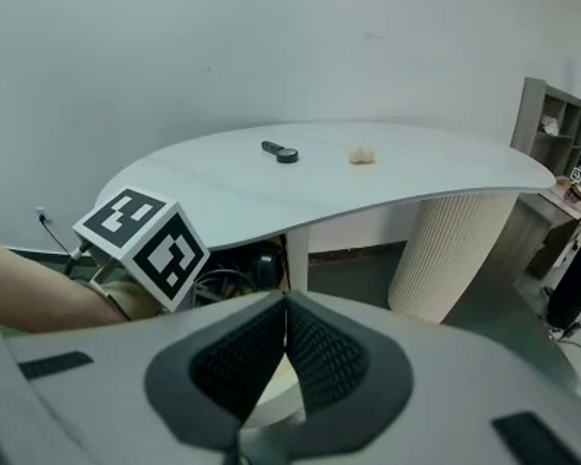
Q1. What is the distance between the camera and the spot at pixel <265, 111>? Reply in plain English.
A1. Estimated at 70.5cm.

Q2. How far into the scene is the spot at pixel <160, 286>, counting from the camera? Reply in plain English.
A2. Depth: 15.1cm.

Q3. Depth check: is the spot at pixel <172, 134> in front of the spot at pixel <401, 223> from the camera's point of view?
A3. Yes.

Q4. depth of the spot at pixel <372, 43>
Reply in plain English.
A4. The depth is 56.8cm.

